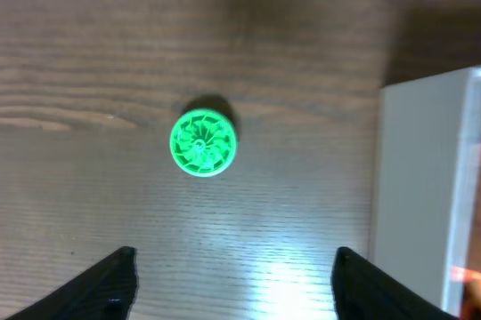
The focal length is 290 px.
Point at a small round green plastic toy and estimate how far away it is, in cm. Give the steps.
Position in the image: (203, 133)
Opposite edges: (203, 108), (203, 176)
Size in pixels = 176 − 108 = 68 px
True size ≈ 5.1 cm
Depth = focal length × true size ÷ size in pixels = 290 × 5.1 ÷ 68 = 21.8 cm
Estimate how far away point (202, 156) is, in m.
0.220
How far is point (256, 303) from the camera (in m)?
0.260
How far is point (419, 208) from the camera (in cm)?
16.9
